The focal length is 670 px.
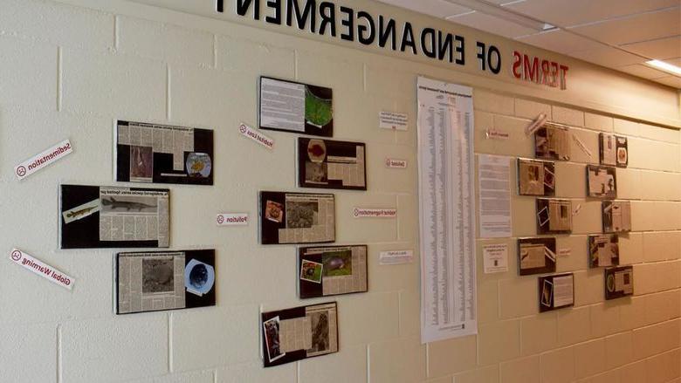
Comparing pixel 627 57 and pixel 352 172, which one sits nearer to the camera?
pixel 352 172

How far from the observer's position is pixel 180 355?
2.25 meters

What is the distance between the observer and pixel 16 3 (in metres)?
1.95

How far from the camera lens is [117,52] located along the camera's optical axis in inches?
84.4

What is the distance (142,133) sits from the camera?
2180 mm

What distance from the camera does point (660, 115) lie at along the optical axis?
4.70m

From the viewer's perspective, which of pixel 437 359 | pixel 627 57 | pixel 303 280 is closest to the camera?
pixel 303 280

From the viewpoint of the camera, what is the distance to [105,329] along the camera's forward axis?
6.81 feet

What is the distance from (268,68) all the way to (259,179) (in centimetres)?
42

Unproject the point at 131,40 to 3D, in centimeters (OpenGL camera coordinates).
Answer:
(-68, 49, -217)

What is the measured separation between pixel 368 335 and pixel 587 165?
2.01 meters

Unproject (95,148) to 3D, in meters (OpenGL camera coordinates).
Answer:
(-0.76, 0.13, -2.08)

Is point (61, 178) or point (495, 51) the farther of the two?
point (495, 51)

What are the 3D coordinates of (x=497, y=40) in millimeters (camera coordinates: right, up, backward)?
(824, 794, -3520)

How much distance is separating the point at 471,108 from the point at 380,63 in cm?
65

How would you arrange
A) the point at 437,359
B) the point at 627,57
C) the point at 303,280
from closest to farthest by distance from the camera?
1. the point at 303,280
2. the point at 437,359
3. the point at 627,57

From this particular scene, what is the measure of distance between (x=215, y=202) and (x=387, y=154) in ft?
2.95

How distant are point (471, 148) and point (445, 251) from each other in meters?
0.54

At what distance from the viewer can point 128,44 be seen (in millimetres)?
2168

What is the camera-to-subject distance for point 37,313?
194 centimetres

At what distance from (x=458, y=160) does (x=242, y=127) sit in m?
1.24

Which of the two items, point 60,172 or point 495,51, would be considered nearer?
point 60,172

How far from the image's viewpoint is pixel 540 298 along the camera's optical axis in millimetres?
3672
